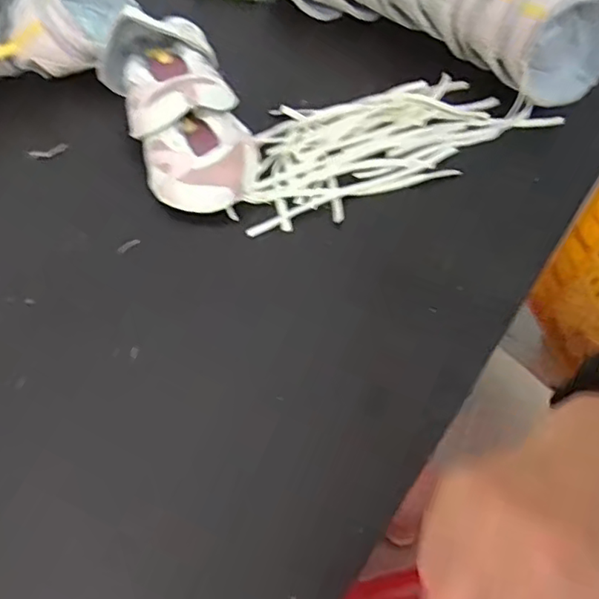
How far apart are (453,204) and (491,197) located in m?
0.034

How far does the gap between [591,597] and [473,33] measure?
1.627ft

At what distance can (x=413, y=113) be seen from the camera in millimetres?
539

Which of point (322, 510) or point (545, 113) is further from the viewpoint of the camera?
point (545, 113)

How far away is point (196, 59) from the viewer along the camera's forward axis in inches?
19.58

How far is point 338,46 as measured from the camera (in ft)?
2.118

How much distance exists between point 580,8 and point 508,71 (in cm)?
7.5

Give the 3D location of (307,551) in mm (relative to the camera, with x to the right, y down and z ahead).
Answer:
(5, 158, 386)

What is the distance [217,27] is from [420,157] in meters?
0.318

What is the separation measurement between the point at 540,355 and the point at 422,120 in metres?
0.500

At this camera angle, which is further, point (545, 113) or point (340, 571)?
point (545, 113)

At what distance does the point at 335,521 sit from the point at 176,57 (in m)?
0.381

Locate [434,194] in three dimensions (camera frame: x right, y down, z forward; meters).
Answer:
(0.115, -0.090, 0.508)

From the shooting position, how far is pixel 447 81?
55.3cm

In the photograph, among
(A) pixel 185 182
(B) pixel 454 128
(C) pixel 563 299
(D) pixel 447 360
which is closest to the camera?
(D) pixel 447 360

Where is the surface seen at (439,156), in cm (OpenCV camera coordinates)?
(12.2, -12.6, 52.3)

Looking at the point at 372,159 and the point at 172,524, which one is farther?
the point at 372,159

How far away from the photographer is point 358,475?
39.5 centimetres

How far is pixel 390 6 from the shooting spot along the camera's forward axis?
58.3 centimetres

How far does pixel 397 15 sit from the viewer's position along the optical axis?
59.1 cm

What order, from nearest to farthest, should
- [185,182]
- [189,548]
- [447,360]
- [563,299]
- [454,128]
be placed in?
1. [189,548]
2. [447,360]
3. [185,182]
4. [454,128]
5. [563,299]

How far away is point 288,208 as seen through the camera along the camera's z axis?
48.8cm

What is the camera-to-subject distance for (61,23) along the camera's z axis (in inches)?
20.59
